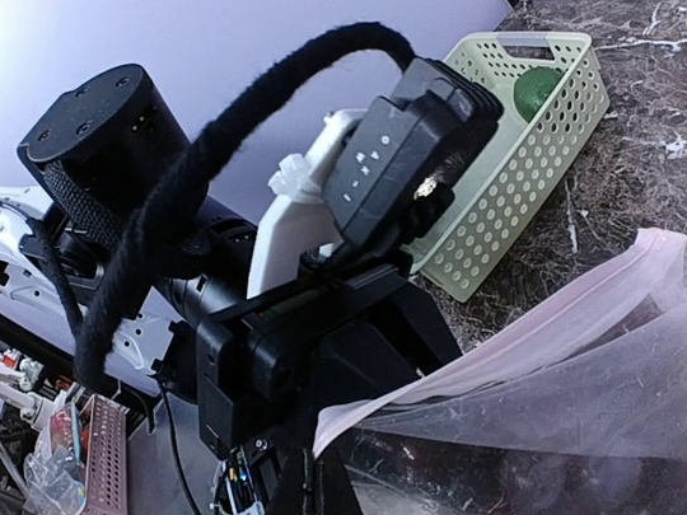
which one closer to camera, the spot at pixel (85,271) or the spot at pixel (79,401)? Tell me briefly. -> I'd say the spot at pixel (85,271).
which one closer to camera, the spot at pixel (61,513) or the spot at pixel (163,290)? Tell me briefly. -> I'd say the spot at pixel (163,290).
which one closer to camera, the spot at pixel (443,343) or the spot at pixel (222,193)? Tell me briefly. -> I'd say the spot at pixel (443,343).
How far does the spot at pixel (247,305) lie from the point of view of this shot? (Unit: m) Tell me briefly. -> Around 0.134 metres.
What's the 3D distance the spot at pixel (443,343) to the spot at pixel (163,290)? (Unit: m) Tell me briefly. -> I'd say 0.123 metres.
